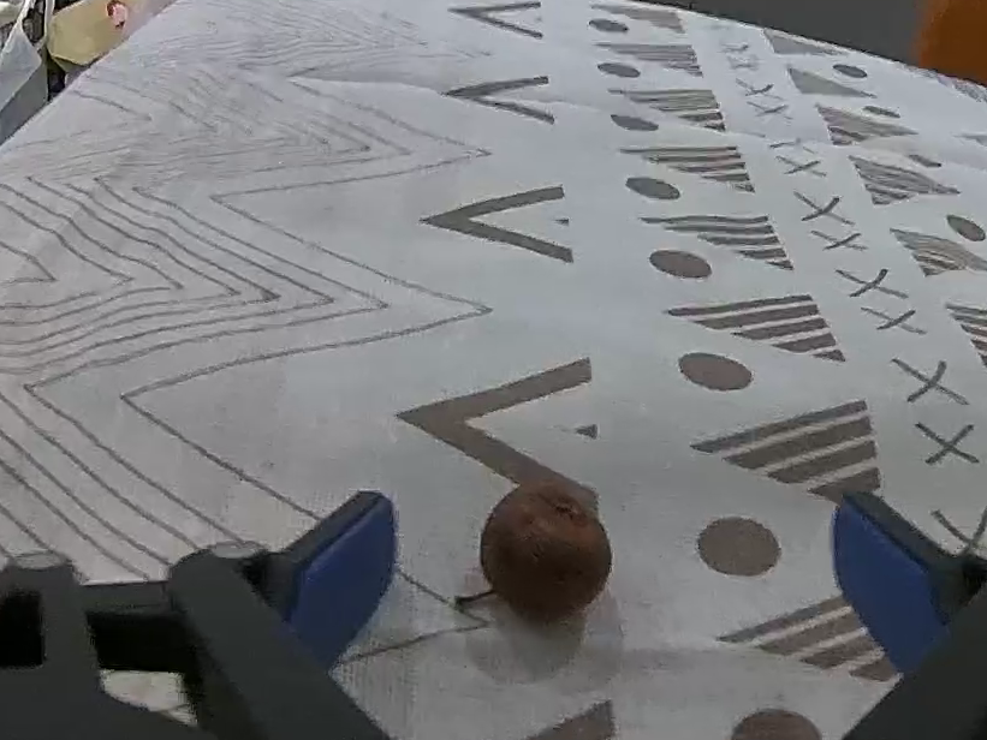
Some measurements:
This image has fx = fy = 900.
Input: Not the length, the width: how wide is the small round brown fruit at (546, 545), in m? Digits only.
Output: 0.025
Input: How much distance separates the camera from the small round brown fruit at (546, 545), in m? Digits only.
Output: 0.156
